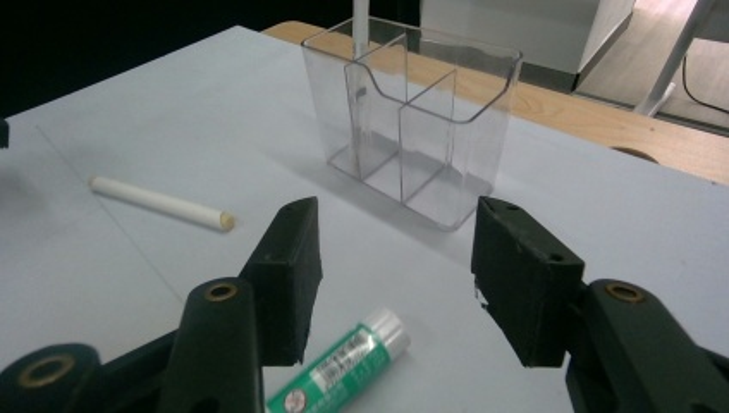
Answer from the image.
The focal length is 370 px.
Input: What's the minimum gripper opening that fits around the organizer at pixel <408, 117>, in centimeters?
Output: 13.1
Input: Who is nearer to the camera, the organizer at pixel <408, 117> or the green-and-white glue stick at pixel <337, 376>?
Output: green-and-white glue stick
